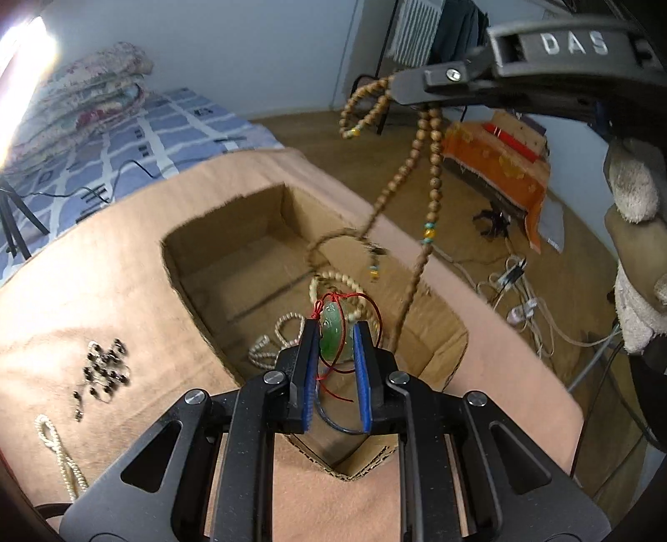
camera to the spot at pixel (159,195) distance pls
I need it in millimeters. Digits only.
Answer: 329
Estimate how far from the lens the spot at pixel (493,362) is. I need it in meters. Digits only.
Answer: 0.254
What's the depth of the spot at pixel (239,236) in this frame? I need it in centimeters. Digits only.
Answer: 28.4
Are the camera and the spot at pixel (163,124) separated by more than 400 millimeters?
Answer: yes
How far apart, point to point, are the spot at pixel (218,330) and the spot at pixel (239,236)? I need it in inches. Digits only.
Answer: 4.5
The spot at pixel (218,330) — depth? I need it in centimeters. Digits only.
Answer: 21.8
